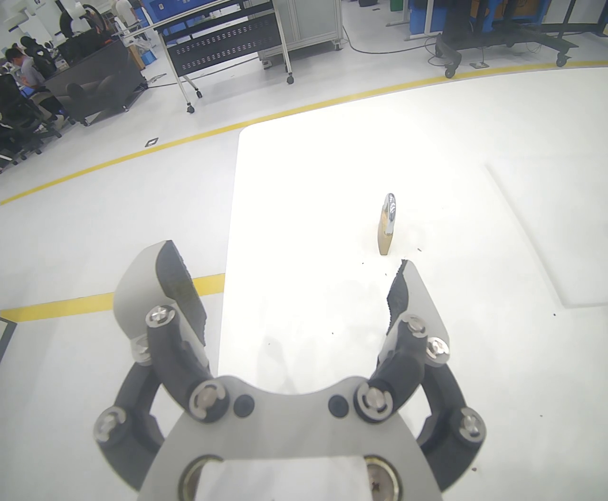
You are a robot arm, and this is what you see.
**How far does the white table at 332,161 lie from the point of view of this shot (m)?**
Around 0.364 meters

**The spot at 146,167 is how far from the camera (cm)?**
Around 205.9 centimeters

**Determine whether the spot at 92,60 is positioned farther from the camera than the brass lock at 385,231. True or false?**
True

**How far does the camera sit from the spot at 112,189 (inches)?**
Around 78.3 inches

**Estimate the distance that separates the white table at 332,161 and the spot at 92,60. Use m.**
Around 4.438 meters

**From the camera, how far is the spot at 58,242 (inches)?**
Around 68.5 inches

